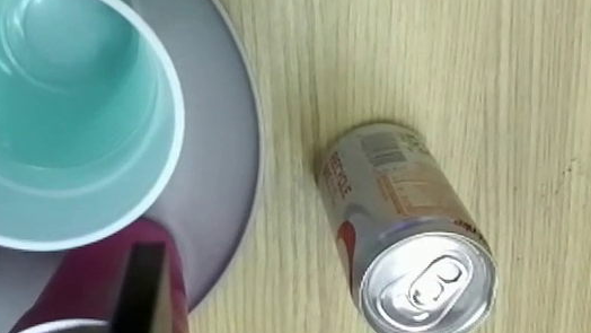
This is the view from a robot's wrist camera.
Which has the larger distance to the camera, point x=449, y=20 or point x=80, y=294? Format: JSON Answer: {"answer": "point x=449, y=20"}
Depth-wise, point x=209, y=305 or point x=178, y=142: which comes first? Format: JSON Answer: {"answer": "point x=178, y=142"}
Range to point x=10, y=106? (in inches) Format: JSON Answer: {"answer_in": 12.8}
How far is point x=532, y=110 from me, looking through this camera? (in inches) Format: JSON Answer: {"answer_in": 16.0}
Estimate, in the real 3D scene, the distance from point x=532, y=110 to point x=10, y=106. (in inches) Format: JSON Answer: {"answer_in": 9.5}
If I'm looking through this camera, how far away is point x=488, y=222? (in inches) Format: JSON Answer: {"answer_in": 17.0}
For the log: distance between point x=488, y=222 and point x=209, y=305? (in inches) Format: JSON Answer: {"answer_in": 5.9}
